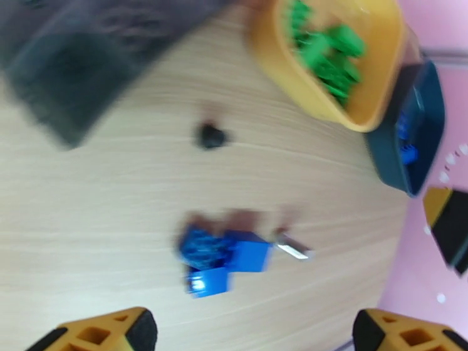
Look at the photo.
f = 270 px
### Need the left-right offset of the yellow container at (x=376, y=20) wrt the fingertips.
right by 185mm

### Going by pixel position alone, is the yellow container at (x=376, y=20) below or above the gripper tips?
above

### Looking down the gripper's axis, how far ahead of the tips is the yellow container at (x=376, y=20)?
317mm

